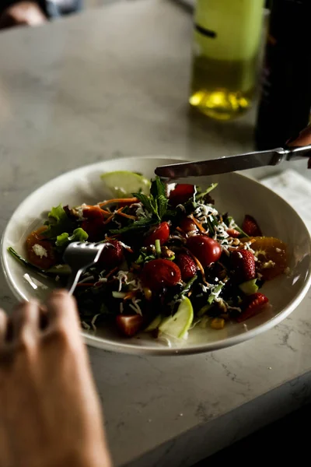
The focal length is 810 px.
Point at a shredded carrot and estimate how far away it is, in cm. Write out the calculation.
Position in the image: (118, 201)
Endpoints: (98, 204), (137, 198)
Apparent size = √((137 - 98)² + (204 - 198)²) = 39 px
Real size ≈ 3.7 cm
Distance from the camera = focal length × real size / apparent size = 810 × 3.7 / 39 = 76.8 cm
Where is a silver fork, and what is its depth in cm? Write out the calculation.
Position in the image: (81, 260)
Endpoints: (66, 288), (91, 243)
Apparent size = √((91 - 66)² + (288 - 243)²) = 51 px
Real size ≈ 4.2 cm
Distance from the camera = focal length × real size / apparent size = 810 × 4.2 / 51 = 66.7 cm
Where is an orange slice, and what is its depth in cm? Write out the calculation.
Position in the image: (269, 255)
Endpoints: (260, 237), (278, 275)
Apparent size = √((278 - 260)² + (275 - 237)²) = 42 px
Real size ≈ 3.9 cm
Distance from the camera = focal length × real size / apparent size = 810 × 3.9 / 42 = 75.2 cm
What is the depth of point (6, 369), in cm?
50.9
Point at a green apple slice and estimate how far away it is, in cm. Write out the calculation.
Position in the image: (125, 183)
Endpoints: (100, 177), (149, 187)
Apparent size = √((149 - 100)² + (187 - 177)²) = 50 px
Real size ≈ 4.9 cm
Distance from the camera = focal length × real size / apparent size = 810 × 4.9 / 50 = 79.4 cm
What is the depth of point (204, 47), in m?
0.956
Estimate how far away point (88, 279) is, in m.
0.691
